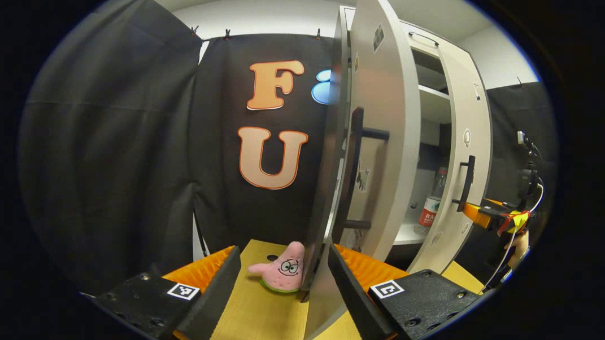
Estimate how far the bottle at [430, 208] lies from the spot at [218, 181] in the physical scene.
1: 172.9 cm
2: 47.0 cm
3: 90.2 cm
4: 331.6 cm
3
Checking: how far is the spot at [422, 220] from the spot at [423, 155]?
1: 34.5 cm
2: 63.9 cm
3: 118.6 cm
1
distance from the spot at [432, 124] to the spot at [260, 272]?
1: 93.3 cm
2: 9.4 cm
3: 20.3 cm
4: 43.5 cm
1
